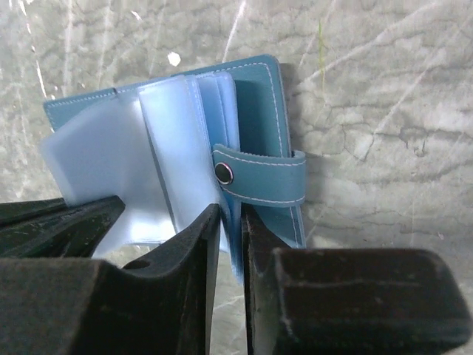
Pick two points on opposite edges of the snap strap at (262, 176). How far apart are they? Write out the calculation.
True size ≈ 3.8 cm
Endpoints: (215, 172), (304, 180)
Size in pixels = √((304 − 215)² + (180 − 172)²) = 89 px
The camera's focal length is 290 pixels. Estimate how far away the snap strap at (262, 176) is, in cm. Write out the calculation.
Distance from the camera = focal length × true size / size in pixels = 290 × 3.8 / 89 = 12.4 cm
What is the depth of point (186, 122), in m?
0.132
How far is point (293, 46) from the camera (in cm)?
11.9
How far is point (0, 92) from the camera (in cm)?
22.8
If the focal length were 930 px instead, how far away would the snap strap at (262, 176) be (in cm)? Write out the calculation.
Distance from the camera = focal length × true size / size in pixels = 930 × 3.8 / 89 = 39.7 cm
